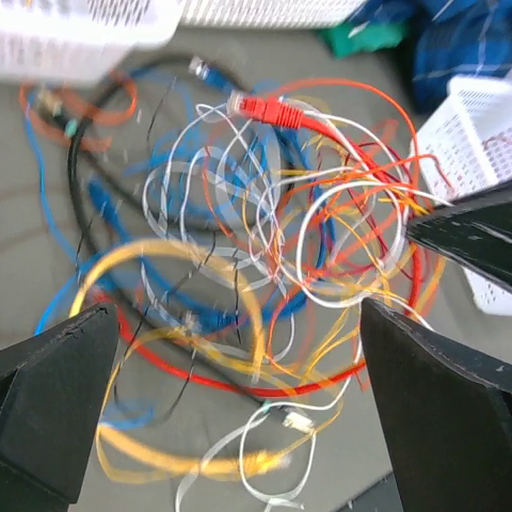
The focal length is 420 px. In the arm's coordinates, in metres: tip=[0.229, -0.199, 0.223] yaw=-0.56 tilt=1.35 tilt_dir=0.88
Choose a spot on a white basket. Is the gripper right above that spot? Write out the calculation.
White basket: at (8, 40)
Spot straight below the gripper: (105, 383)
Offset right in the image ≈ -0.113 m
Offset up in the image ≈ 0.196 m
Image right, in the arm's axes = (cos(yaw), sin(yaw)) = (cos(-0.56), sin(-0.56)) = (0.847, -0.531)
Image up, in the arm's axes = (-sin(yaw), cos(yaw)) = (0.531, 0.847)
Move = offset right × image right + offset up × image up = -0.113 × (0.847, -0.531) + 0.196 × (0.531, 0.847) = (0.008, 0.226) m
Goal = tip + move = (0.229, -0.199) + (0.008, 0.226) = (0.237, 0.027) m
Length of the move = √(0.008² + 0.226²) = 0.226 m
Lined up (within 0.02 m)? 0.226 ≥ 0.02, so no
